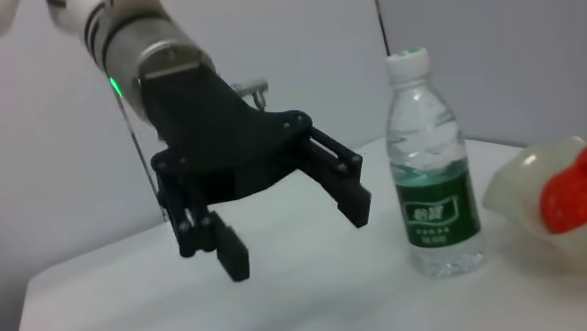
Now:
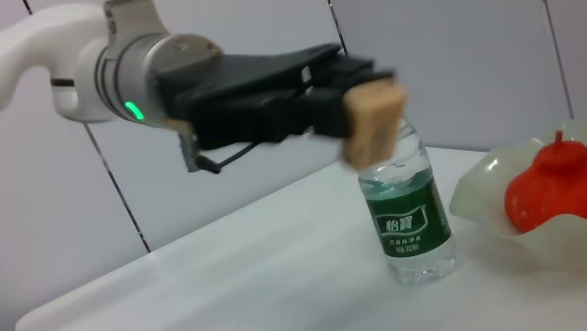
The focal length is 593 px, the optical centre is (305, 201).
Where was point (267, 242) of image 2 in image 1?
[289, 221]
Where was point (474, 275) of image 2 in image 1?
[501, 273]
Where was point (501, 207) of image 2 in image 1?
[536, 205]
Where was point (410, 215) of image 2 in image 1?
[440, 205]
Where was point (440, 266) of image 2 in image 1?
[466, 260]
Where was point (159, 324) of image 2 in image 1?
[175, 293]
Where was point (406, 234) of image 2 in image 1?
[434, 225]
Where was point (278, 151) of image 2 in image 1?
hidden
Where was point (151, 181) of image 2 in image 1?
hidden
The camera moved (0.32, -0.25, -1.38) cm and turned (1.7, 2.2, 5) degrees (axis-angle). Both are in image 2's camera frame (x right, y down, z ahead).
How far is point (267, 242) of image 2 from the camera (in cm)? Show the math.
Same point in image 1: (289, 221)
Lens distortion: small
Without the rotation = (289, 221) rotated by (-1.7, -2.2, -5) degrees = (269, 241)
Disparity in x = 269 - 267 = 2 px, too small to triangulate
Depth by eye ≈ 72.8 cm
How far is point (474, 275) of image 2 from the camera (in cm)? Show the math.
Same point in image 1: (501, 273)
Lens distortion: small
Without the rotation = (501, 273) rotated by (-1.7, -2.2, -5) degrees = (483, 274)
Disparity in x = 483 - 474 = 9 px, too small to triangulate
Depth by eye ≈ 48.4 cm
